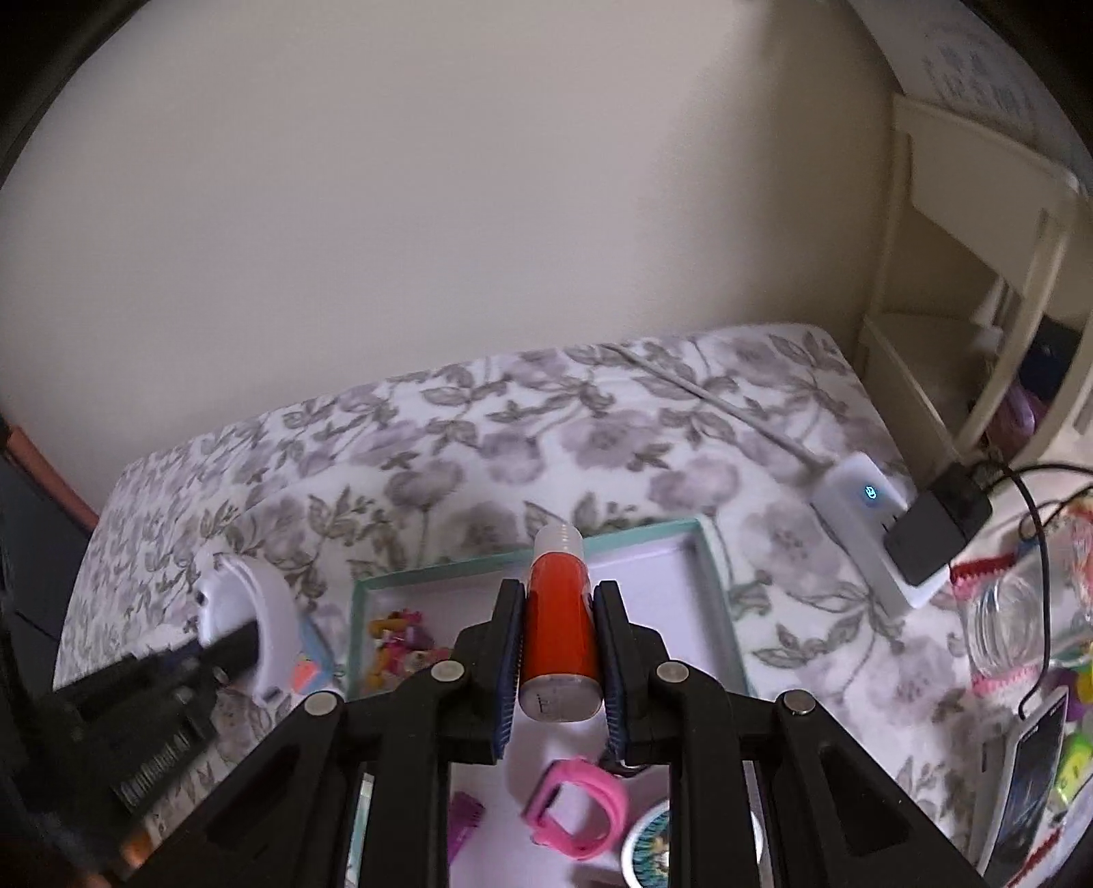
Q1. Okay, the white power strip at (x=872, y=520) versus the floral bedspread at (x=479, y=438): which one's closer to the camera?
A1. It's the white power strip.

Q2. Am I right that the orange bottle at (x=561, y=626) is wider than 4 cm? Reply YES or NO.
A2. NO

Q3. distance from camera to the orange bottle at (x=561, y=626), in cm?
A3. 10.0 cm, roughly.

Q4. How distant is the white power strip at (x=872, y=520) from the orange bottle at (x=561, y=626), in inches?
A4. Just about 9.2 in.

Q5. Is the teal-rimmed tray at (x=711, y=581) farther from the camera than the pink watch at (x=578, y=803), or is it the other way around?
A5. My answer is the teal-rimmed tray.

